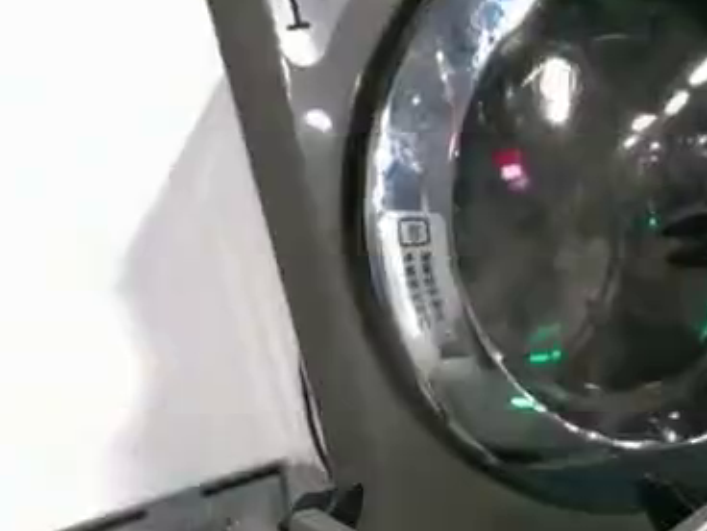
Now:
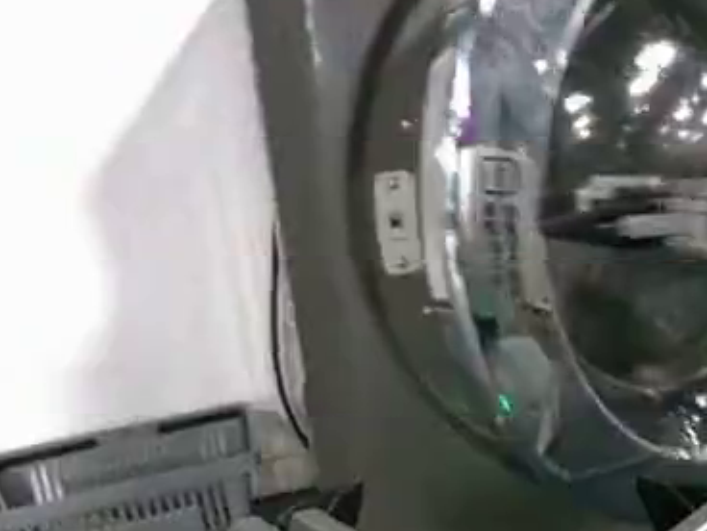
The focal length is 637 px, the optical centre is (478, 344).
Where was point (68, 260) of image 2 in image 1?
[106, 341]
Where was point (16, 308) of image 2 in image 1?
[63, 392]
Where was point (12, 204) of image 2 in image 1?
[52, 295]
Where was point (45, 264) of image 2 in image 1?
[86, 347]
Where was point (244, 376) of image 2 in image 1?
[281, 434]
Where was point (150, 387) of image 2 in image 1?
[193, 454]
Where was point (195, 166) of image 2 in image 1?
[216, 238]
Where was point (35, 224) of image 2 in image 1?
[74, 310]
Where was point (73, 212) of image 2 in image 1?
[108, 295]
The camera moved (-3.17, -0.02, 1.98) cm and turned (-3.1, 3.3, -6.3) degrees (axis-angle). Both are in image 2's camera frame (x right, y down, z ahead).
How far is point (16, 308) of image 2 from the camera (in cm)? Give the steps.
Match in image 1: (63, 392)
Lens distortion: small
With the camera's turn undone = (63, 392) rotated by (3.1, -3.3, 6.3) degrees = (8, 309)
Parallax in x = 8 - 16 = -8 px, too small to triangulate
Estimated depth ~ 131.1 cm
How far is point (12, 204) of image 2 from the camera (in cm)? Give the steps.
Match in image 1: (52, 295)
Lens distortion: small
With the camera's turn undone = (52, 295) rotated by (3.1, -3.3, 6.3) degrees = (4, 206)
Parallax in x = 4 - 12 = -8 px, too small to triangulate
Estimated depth ~ 128.9 cm
